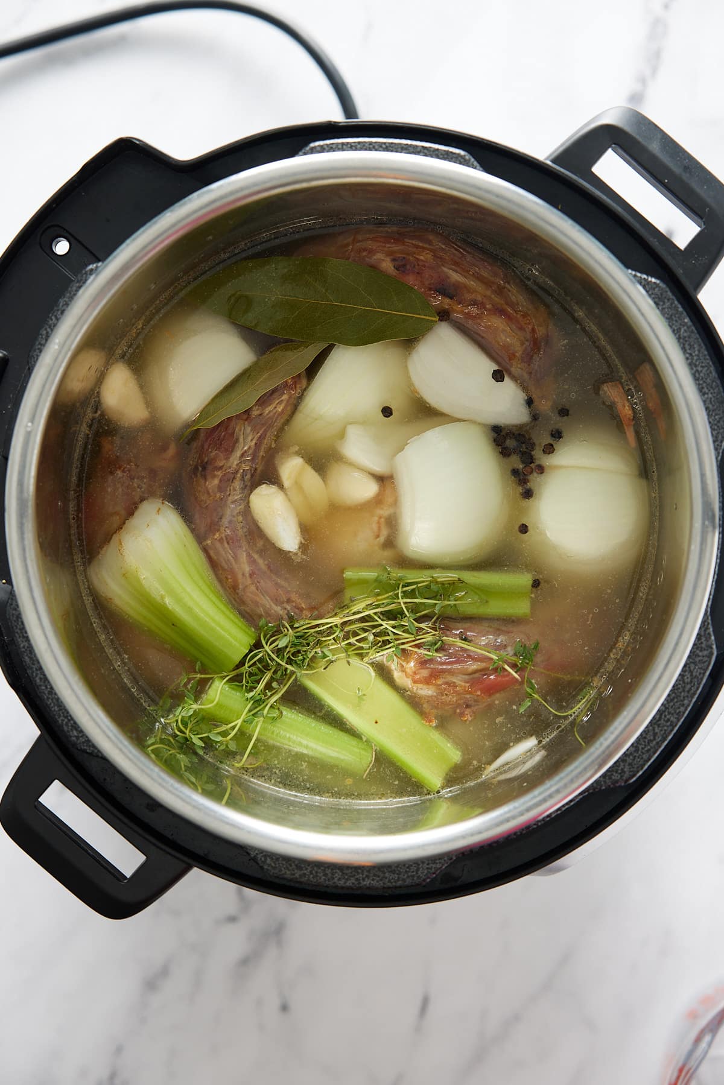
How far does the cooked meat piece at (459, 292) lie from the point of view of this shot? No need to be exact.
about 383 mm
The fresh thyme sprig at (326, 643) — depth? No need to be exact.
about 378 mm
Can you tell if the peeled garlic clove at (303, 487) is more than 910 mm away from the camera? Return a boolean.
false
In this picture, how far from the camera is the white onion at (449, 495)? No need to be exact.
about 382 mm
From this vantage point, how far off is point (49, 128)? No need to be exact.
about 403 mm
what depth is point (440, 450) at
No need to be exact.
about 382 mm
